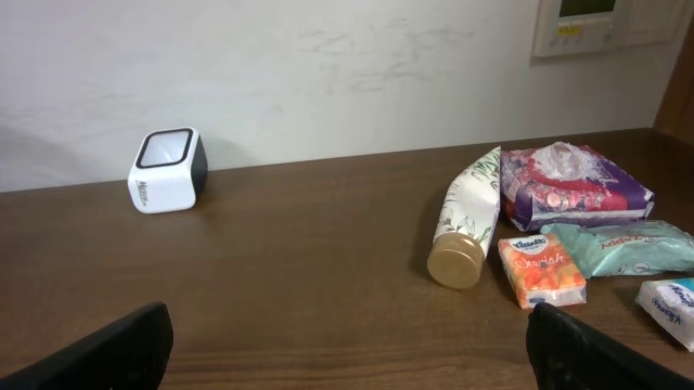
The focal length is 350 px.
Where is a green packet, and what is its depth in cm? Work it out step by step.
Pixel: (642, 248)
Edge pixels: (617, 225), (618, 274)
Size in pixels = √((618 − 617)² + (274 − 225)²) = 49 px
Real size ≈ 4.6 cm
Depth = focal length × real size / size in pixels = 350 × 4.6 / 49 = 32.9 cm
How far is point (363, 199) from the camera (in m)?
0.495
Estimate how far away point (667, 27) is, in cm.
54.6
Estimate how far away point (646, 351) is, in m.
0.260
